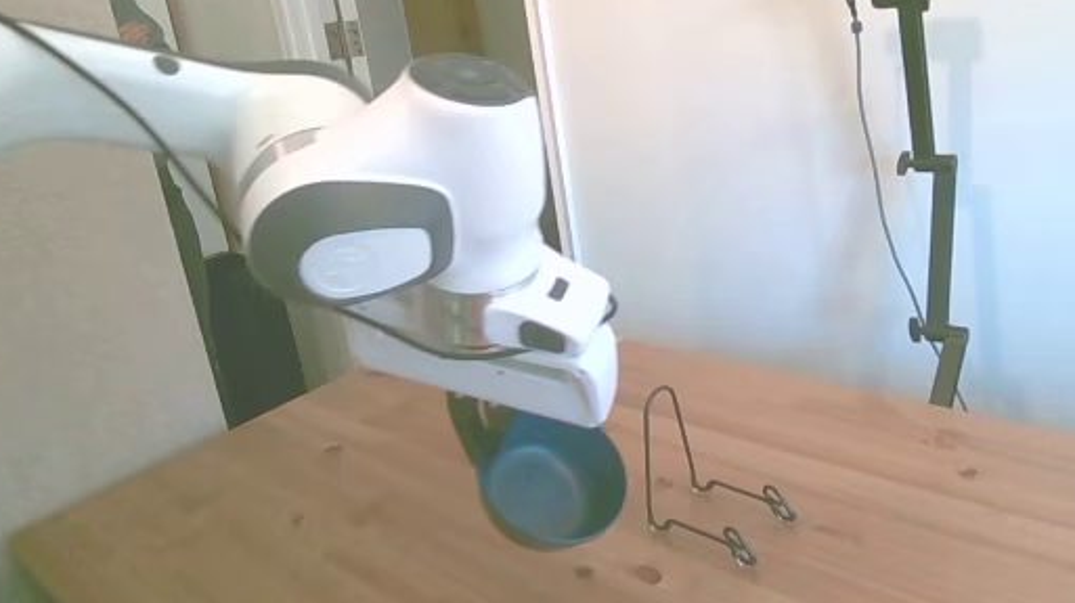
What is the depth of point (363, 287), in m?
0.46
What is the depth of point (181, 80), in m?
0.49
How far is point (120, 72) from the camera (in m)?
0.46
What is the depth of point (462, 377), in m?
0.60
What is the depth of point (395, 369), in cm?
61.9
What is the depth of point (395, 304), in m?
0.58
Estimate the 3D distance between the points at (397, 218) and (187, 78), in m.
0.16
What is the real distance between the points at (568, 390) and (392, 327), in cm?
13.6
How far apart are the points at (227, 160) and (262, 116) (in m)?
0.04
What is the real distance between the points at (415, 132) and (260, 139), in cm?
10.2
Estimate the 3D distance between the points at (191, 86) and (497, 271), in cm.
21.1
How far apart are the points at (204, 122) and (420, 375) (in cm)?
23.3
